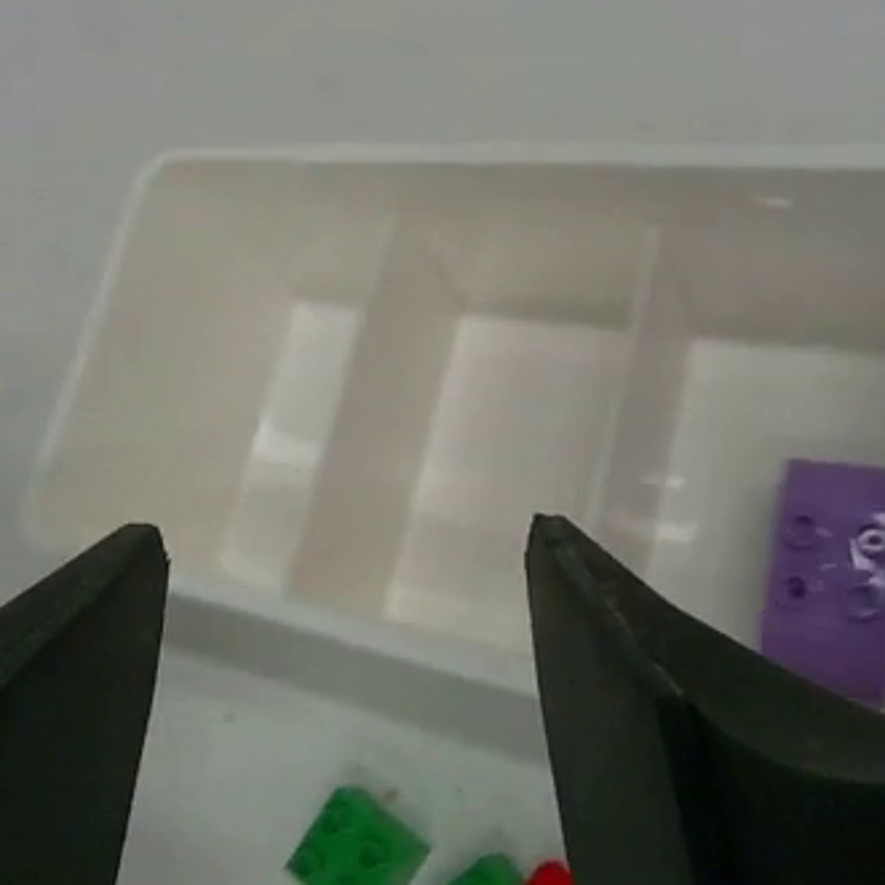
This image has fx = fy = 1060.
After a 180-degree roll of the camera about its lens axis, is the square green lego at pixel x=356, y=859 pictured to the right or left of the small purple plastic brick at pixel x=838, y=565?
right
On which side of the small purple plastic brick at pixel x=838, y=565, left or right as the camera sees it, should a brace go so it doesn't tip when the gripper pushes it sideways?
right
